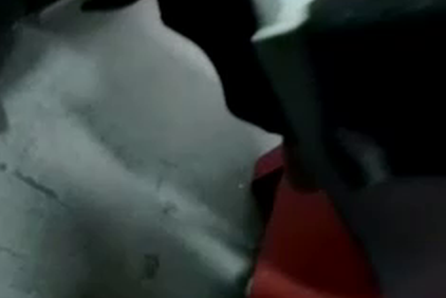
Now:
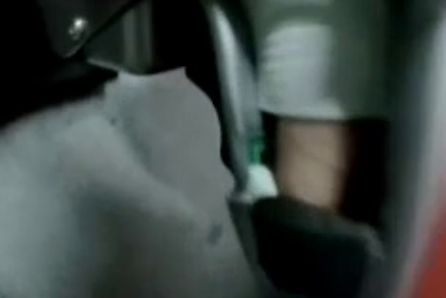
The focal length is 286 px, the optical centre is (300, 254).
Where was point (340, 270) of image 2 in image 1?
on the gripper
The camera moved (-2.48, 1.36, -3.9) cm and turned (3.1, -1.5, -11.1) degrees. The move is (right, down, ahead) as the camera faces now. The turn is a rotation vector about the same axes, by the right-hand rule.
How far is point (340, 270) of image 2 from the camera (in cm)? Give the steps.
Same point in image 1: it moves with the camera, so can't triangulate
Depth ≈ 5.1 cm
